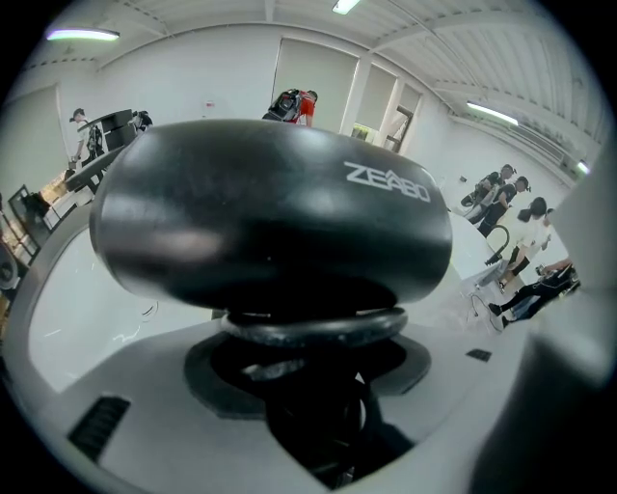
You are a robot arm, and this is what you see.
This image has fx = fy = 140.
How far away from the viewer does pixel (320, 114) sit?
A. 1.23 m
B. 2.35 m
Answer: B.
